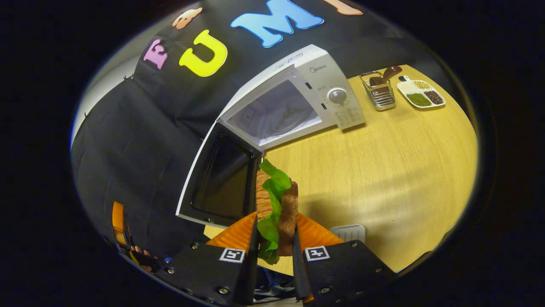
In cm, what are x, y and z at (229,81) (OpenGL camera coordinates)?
(-23.3, 45.2, -59.7)

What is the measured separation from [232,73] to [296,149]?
0.550m

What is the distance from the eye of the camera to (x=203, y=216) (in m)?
0.234

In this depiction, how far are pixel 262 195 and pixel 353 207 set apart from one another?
0.722 feet

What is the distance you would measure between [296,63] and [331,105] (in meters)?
0.134

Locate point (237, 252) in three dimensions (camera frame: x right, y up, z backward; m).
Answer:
(-0.022, -0.067, -0.062)

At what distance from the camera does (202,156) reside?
0.301 meters

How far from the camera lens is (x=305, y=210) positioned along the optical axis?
29.6cm

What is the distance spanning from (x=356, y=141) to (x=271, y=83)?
0.265m

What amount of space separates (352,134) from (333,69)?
208 mm

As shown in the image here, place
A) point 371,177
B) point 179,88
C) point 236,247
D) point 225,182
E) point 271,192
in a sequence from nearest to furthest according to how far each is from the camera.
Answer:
1. point 236,247
2. point 271,192
3. point 371,177
4. point 225,182
5. point 179,88

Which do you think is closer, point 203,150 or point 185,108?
point 203,150

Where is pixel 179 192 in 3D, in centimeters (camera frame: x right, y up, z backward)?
(-78.0, -33.4, -90.2)

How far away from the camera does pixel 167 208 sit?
2.467 ft

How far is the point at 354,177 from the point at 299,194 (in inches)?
5.68

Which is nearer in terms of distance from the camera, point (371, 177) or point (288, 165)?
point (371, 177)

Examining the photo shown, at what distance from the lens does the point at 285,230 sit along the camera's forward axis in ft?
0.330

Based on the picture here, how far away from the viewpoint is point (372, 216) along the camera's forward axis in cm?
18.7

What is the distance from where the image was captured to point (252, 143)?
48.4cm

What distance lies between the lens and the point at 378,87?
23.1cm

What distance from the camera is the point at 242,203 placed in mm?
339

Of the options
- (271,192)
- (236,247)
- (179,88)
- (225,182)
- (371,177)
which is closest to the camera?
(236,247)

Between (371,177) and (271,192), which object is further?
(371,177)
